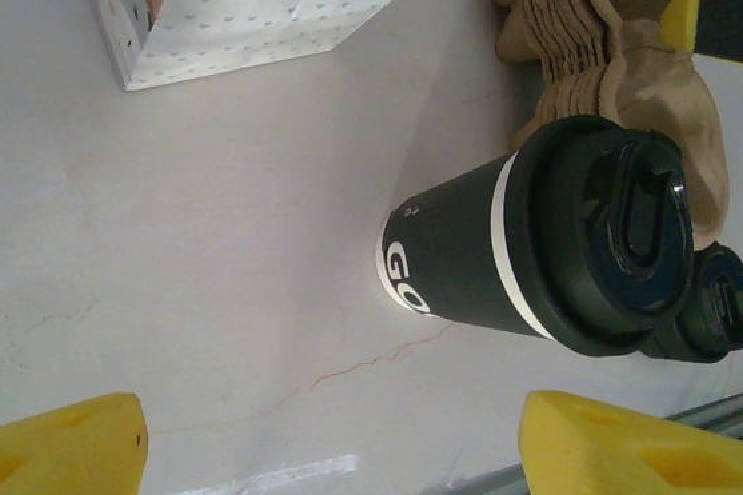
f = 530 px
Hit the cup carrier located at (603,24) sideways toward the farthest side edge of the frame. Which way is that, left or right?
Left
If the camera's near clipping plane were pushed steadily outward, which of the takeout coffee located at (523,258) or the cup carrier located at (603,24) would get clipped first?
The takeout coffee
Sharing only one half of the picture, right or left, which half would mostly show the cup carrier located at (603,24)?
Right
